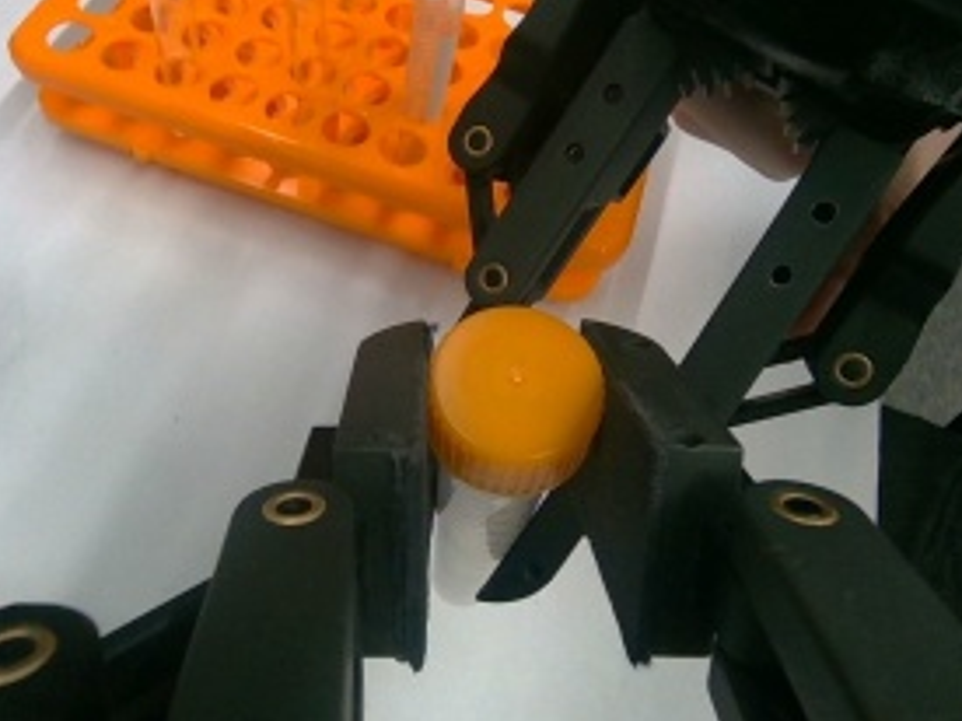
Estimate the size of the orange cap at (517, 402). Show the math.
Actual size ≈ 2.0 cm
Endpoints: (517, 309), (517, 495)
Apparent size = 495 - 309 = 186 px
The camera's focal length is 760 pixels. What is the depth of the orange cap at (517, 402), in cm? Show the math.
Depth = focal length * actual size / apparent size = 760 * 2.0 / 186 = 8.2 cm
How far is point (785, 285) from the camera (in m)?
0.106
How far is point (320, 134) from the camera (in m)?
0.276
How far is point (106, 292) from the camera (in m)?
0.290
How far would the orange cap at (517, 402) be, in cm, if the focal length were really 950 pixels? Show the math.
Depth = focal length * actual size / apparent size = 950 * 2.0 / 186 = 10.2 cm
